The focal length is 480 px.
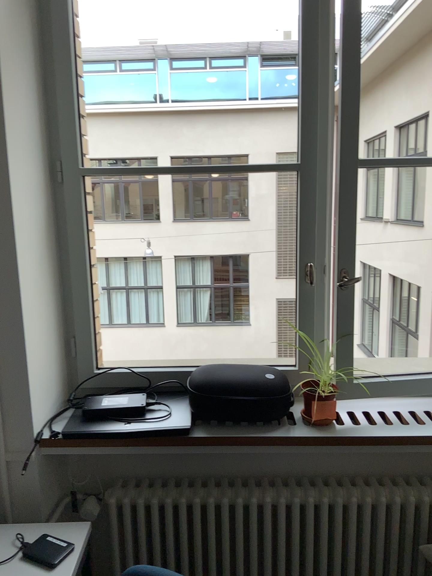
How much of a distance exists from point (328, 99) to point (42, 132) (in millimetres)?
939

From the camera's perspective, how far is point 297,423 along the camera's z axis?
1.51 m

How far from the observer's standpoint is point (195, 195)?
3.76 m

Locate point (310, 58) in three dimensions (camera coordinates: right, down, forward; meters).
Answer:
(0.31, -0.71, 1.53)

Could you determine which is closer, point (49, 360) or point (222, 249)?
point (49, 360)

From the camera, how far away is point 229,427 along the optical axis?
151 cm

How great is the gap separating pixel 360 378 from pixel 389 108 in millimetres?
2660

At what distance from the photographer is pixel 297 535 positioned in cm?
159

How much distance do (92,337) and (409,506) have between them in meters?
1.22

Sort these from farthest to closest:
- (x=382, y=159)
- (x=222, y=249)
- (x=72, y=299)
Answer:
(x=222, y=249) > (x=382, y=159) > (x=72, y=299)

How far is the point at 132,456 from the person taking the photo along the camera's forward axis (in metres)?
1.65

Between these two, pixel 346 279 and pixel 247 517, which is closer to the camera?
pixel 346 279

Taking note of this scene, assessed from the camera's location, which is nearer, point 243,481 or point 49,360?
point 49,360

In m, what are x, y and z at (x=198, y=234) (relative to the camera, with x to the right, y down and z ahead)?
(-0.13, -0.35, 3.52)

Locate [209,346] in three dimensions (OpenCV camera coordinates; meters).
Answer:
(-0.05, 0.52, 3.81)

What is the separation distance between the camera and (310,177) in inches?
62.2

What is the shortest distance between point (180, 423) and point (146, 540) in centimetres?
52

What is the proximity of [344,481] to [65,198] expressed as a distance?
136cm

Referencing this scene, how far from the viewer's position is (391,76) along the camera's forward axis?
11.7 feet

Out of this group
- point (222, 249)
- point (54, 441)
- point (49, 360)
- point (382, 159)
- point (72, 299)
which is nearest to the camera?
point (54, 441)

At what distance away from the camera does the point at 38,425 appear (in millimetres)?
1463

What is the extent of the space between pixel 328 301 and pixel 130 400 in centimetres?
73

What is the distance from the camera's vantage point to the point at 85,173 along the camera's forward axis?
163cm
